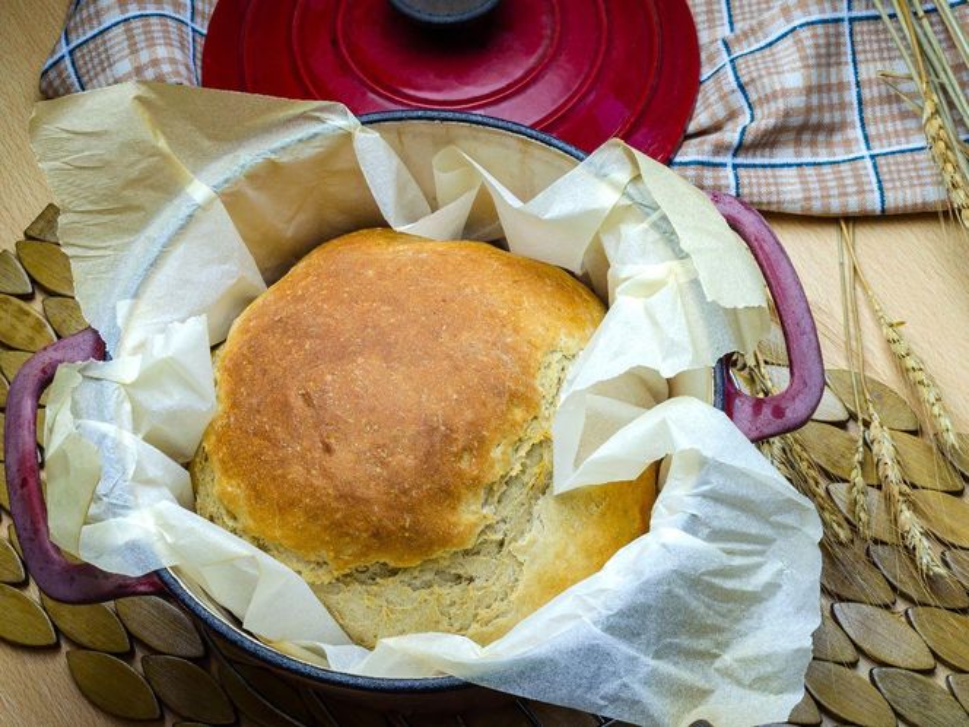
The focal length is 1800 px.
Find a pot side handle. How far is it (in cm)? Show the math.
Pixel: (791, 326)
Opposite edges: (753, 209), (785, 431)
Apparent size = √((785 - 753)² + (431 - 209)²) = 224 px
Real size ≈ 8.8 cm
Depth = focal length × real size / apparent size = 1800 × 8.8 / 224 = 70.7 cm
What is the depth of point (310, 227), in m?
0.81
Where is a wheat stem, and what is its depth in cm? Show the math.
Pixel: (858, 456)
Opposite edges: (841, 222), (864, 537)
Apparent size = √((864 - 841)² + (537 - 222)²) = 316 px
Real size ≈ 14.5 cm
Depth = focal length × real size / apparent size = 1800 × 14.5 / 316 = 82.6 cm
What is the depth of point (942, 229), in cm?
89.4
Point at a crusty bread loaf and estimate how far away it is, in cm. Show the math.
Pixel: (410, 435)
Opposite edges: (275, 286), (555, 593)
Apparent size = √((555 - 275)² + (593 - 286)²) = 416 px
Real size ≈ 16.5 cm
Depth = focal length × real size / apparent size = 1800 × 16.5 / 416 = 71.4 cm
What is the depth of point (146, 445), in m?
0.72
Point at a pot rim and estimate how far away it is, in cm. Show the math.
Pixel: (336, 675)
Opposite edges: (301, 675), (515, 123)
Apparent size = √((515 - 301)² + (675 - 123)²) = 592 px
Real size ≈ 22.3 cm
Depth = focal length × real size / apparent size = 1800 × 22.3 / 592 = 67.8 cm
